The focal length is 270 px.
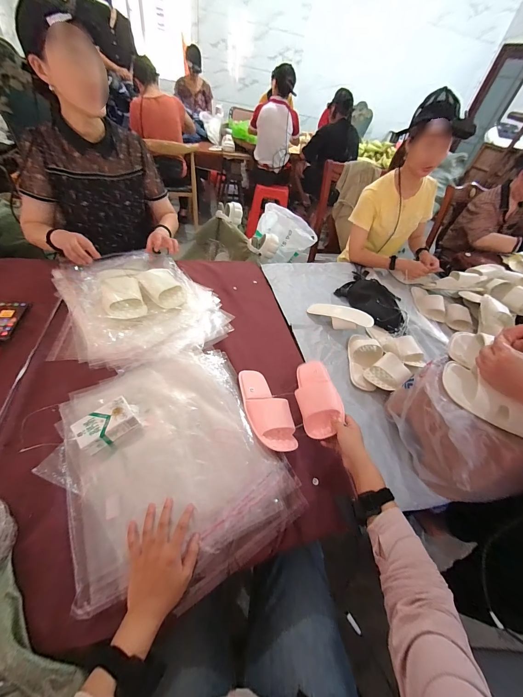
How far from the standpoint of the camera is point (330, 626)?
49.5 cm

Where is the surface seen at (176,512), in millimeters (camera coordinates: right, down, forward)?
(-155, 299, 486)

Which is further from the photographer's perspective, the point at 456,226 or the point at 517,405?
the point at 456,226

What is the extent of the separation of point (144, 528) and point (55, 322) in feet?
1.960

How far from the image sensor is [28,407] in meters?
0.563

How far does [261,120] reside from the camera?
74.02 inches

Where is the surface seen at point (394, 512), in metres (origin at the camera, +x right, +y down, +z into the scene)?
(0.215, 0.265, 0.431)

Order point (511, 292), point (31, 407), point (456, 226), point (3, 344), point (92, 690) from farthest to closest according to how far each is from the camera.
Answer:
point (456, 226) > point (511, 292) > point (3, 344) > point (31, 407) > point (92, 690)

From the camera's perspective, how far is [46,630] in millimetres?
377

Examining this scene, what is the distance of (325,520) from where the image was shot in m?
0.544

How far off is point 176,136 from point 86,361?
192.9cm

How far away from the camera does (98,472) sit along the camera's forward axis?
19.79 inches

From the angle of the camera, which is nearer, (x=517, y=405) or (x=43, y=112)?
(x=517, y=405)

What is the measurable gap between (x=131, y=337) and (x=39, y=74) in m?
0.716

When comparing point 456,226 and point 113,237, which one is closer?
point 113,237

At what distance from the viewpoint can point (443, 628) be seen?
30.2 cm

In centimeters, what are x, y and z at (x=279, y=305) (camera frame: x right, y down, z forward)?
(6.4, -15.2, 94.4)

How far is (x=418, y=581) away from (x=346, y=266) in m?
1.065

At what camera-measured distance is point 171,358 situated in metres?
0.691

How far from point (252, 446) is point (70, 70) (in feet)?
3.448

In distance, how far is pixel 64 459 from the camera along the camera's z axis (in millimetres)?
523

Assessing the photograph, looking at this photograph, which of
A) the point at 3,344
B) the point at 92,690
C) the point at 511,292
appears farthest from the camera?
the point at 511,292

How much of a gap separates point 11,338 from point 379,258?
4.195 ft
